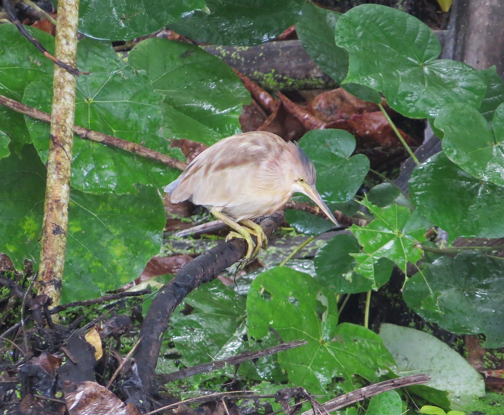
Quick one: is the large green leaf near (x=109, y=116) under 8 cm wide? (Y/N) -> N
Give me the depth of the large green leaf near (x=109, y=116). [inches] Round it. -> 29 in
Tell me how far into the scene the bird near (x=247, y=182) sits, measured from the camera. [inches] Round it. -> 29 in
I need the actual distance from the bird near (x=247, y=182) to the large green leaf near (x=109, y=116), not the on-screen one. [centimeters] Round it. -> 16 cm
